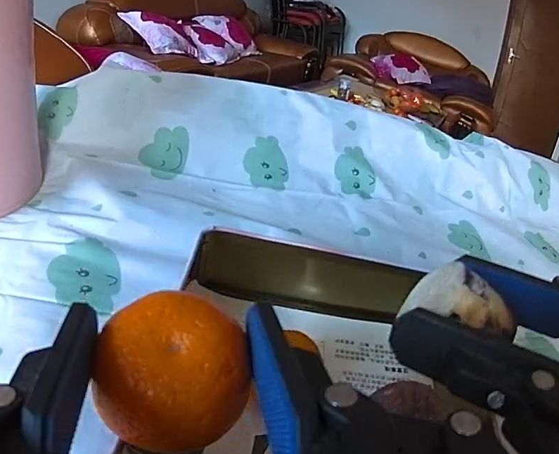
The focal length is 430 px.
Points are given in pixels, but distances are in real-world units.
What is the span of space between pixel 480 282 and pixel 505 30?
461.4 centimetres

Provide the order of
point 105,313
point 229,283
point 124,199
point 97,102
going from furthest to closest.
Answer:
point 97,102, point 124,199, point 229,283, point 105,313

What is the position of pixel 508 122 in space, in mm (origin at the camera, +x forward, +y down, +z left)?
(3954, -1010, -2459)

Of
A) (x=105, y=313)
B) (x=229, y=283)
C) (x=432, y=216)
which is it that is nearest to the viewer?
(x=105, y=313)

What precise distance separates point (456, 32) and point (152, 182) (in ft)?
14.498

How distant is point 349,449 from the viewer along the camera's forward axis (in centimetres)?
6.9

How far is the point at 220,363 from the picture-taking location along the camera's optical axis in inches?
4.07

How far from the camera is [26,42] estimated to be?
24.9 centimetres

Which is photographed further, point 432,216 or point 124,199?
point 432,216

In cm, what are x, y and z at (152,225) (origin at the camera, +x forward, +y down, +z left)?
(28.4, 0.0, 8.6)

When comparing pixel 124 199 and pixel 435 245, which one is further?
pixel 435 245

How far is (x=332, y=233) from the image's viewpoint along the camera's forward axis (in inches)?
13.83

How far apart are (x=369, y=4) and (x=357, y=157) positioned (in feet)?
14.210

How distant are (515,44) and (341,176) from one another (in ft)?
14.403

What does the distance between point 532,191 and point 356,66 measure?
3.221 metres

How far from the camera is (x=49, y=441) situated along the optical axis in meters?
0.064

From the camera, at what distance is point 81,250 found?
0.819ft

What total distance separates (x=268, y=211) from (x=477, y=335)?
262 millimetres

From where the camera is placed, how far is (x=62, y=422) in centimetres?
7.1

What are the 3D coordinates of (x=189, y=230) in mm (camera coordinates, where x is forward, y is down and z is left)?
(289, 2, 61)

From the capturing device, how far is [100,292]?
0.748 ft

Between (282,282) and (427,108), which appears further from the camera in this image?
(427,108)

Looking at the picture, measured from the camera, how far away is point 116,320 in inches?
4.22
